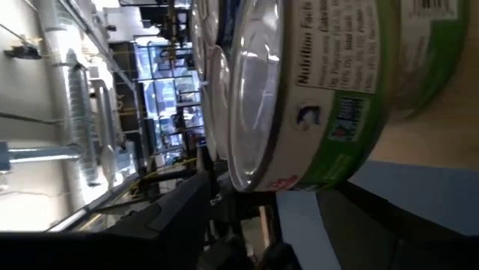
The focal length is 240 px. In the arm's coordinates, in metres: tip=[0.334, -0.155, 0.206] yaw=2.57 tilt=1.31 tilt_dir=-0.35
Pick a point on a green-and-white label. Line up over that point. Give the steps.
Green-and-white label: at (337, 112)
Spot straight below the gripper: (391, 153)
Error right in the picture ~ 0.023 m (as if seen from straight overhead; perspective puts the point's pixel left of the landing spot)
Error up in the picture ~ 0.043 m
Picture right, in the arm's axes = (cos(yaw), sin(yaw)) = (cos(2.57), sin(2.57)) = (-0.841, 0.541)
Picture up, in the arm's axes = (-sin(yaw), cos(yaw)) = (-0.541, -0.841)
Move = error right * picture right + error up * picture up = 0.023 * (-0.841, 0.541) + 0.043 * (-0.541, -0.841) = (-0.043, -0.024) m
Goal = tip + move = (0.334, -0.155) + (-0.043, -0.024) = (0.291, -0.179) m
Length of the move = sqrt((-0.043)**2 + (-0.024)**2) = 0.049 m
Lined up before moving (within 0.02 m)? 0.049 >= 0.02, so no
